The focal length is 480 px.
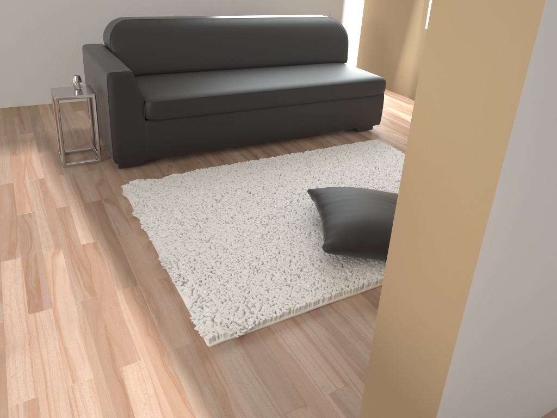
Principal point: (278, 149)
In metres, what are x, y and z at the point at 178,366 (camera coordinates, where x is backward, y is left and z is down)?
(-1.69, 0.35, 0.76)

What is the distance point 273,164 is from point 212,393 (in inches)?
71.3

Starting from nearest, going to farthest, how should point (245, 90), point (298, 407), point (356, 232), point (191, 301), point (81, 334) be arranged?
point (298, 407), point (81, 334), point (191, 301), point (356, 232), point (245, 90)

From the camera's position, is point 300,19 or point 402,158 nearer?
point 402,158

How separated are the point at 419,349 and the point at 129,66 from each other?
2.85 m

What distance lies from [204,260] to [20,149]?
74.1 inches

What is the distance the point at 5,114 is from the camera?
3.93 m

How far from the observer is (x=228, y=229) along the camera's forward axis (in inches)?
96.8

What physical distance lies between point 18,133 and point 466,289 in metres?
3.49

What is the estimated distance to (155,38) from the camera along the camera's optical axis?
139 inches

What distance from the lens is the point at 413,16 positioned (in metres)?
4.90

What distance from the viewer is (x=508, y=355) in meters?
1.27

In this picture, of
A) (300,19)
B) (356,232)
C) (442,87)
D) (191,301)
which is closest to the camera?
(442,87)

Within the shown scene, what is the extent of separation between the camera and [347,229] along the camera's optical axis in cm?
224

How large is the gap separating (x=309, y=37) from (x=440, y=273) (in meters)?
3.30

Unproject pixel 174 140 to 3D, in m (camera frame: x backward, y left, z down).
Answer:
(-3.18, 0.69, -0.06)

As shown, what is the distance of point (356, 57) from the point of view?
575cm

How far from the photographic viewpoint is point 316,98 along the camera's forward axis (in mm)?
3609

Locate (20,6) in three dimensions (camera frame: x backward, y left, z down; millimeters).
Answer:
(-3872, 2083, -1160)

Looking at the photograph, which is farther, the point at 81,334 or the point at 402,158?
the point at 402,158

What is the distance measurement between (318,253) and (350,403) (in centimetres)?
80

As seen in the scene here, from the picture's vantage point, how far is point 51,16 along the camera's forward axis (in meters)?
4.01

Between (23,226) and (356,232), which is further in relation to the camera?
(23,226)
